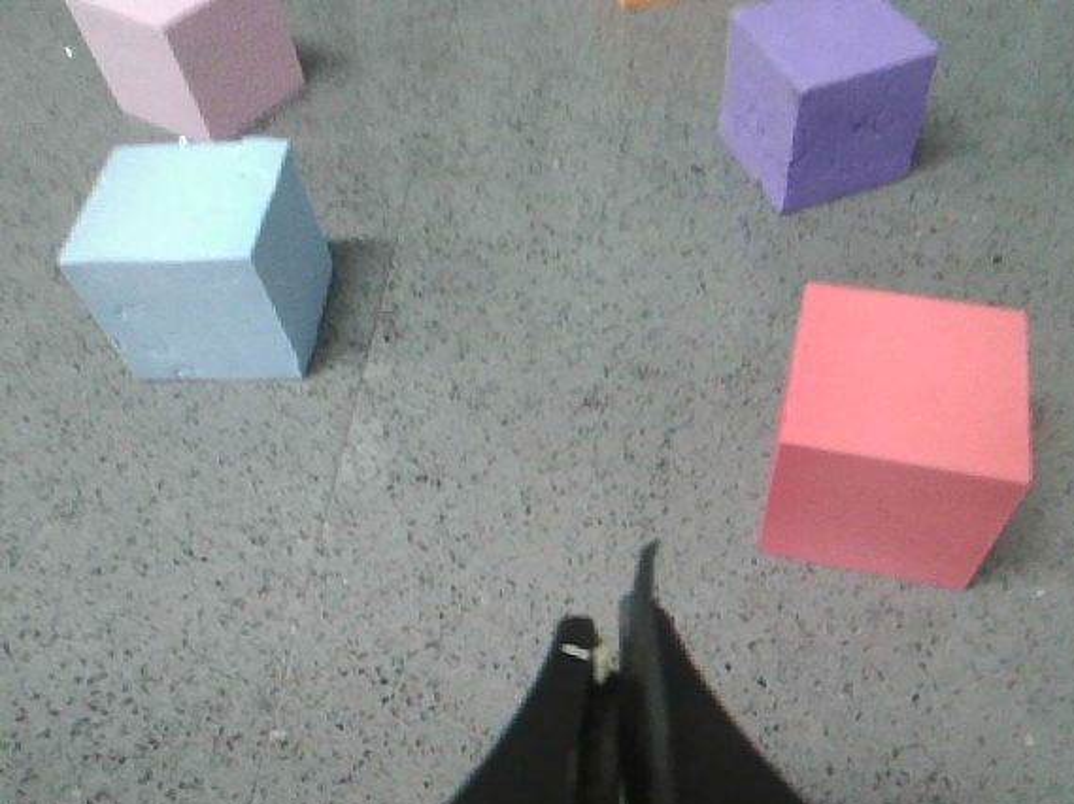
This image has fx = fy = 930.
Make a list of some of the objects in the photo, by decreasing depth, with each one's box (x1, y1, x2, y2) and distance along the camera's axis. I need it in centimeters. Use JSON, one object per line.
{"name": "pink cube", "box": [68, 0, 304, 140], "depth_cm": 38.9}
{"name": "purple cube", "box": [719, 0, 938, 211], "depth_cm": 34.0}
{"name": "light blue cube", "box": [59, 138, 332, 379], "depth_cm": 29.0}
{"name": "orange block", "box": [761, 283, 1032, 587], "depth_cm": 23.6}

